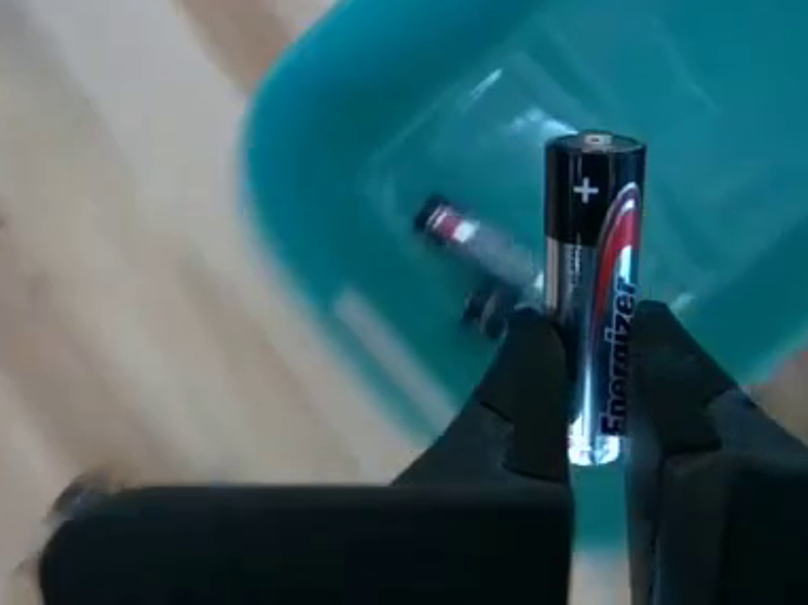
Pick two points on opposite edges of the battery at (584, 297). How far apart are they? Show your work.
Real size ≈ 1.3 cm
Edges: (544, 297), (635, 299)
Size in pixels = √((635 − 544)² + (299 − 297)²) = 91 px
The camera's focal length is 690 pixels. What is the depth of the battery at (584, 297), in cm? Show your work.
Distance from the camera = focal length × real size / size in pixels = 690 × 1.3 / 91 = 9.9 cm
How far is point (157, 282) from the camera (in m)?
0.236
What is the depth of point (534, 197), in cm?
23.4
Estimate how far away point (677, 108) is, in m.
0.235
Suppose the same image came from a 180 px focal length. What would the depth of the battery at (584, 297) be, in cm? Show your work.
Distance from the camera = focal length × real size / size in pixels = 180 × 1.3 / 91 = 2.6 cm
